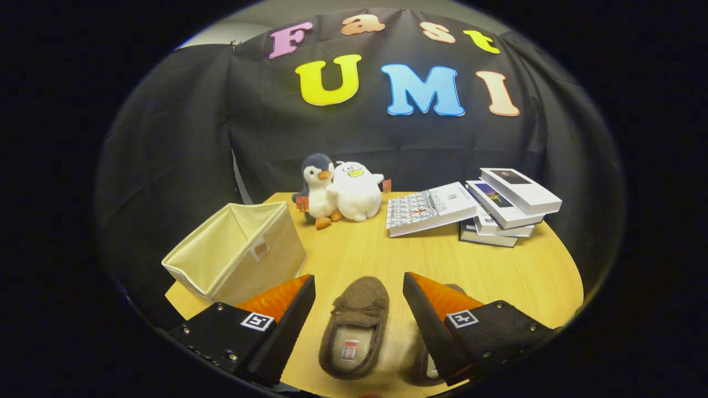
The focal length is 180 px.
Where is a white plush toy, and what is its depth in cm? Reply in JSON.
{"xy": [355, 189], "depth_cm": 51.4}
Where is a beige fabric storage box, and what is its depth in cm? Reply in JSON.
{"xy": [241, 255], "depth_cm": 20.9}
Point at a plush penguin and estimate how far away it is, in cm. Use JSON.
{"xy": [318, 167], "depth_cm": 49.5}
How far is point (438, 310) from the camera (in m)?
0.083
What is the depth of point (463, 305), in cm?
8.1
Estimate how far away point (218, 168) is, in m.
0.743
